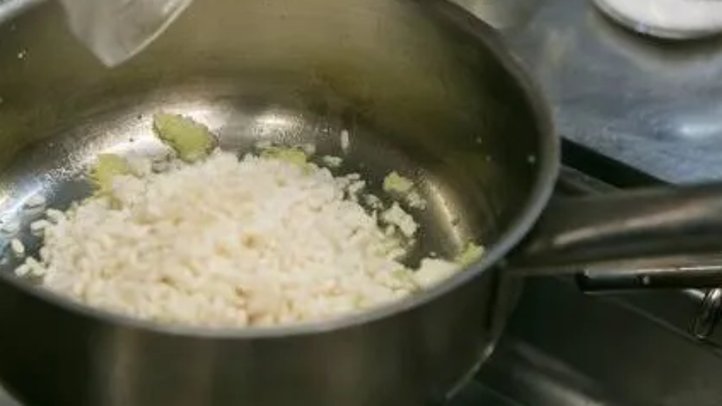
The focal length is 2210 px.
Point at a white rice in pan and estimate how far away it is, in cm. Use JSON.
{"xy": [231, 244], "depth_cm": 71.0}
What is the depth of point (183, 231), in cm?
71.8
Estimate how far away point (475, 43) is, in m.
0.72
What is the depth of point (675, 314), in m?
0.74
